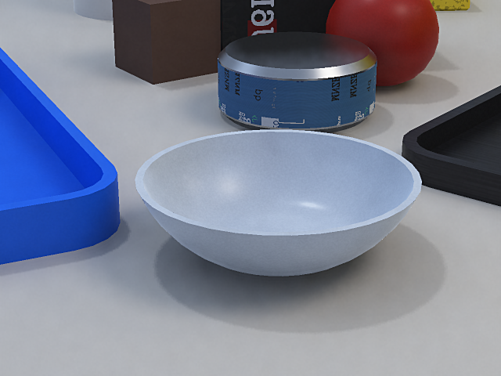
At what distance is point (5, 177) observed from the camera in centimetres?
48.9

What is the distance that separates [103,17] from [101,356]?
475mm

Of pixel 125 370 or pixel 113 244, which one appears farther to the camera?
pixel 113 244

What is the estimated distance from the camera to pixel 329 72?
54.0 centimetres

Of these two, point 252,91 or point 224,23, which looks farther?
point 224,23

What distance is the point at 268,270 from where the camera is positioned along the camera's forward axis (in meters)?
0.386

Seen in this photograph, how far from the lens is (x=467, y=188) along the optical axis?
0.473 m

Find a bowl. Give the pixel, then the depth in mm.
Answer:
[278, 198], 456 mm

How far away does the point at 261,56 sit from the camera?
56.0 cm

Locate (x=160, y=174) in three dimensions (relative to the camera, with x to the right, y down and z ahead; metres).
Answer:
(-0.036, -0.006, 0.432)

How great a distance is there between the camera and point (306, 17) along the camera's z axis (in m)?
0.655

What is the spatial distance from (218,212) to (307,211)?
3.7cm

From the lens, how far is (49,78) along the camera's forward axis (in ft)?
2.122

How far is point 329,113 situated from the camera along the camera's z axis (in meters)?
0.546

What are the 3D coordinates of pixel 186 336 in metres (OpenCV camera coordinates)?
(-0.022, 0.050, 0.362)

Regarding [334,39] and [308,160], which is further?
[334,39]

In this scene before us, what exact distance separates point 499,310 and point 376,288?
0.147 feet

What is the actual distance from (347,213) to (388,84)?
7.71 inches
